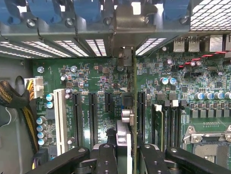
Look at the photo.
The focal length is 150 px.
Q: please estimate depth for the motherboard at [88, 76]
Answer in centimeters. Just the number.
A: 19.1
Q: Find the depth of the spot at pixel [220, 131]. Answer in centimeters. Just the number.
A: 20.0
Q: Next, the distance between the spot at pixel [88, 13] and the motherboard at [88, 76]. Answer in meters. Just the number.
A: 0.122
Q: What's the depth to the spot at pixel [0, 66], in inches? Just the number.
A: 5.6
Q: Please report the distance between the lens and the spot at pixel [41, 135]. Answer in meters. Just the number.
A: 0.188
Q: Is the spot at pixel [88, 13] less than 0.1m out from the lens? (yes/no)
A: Yes
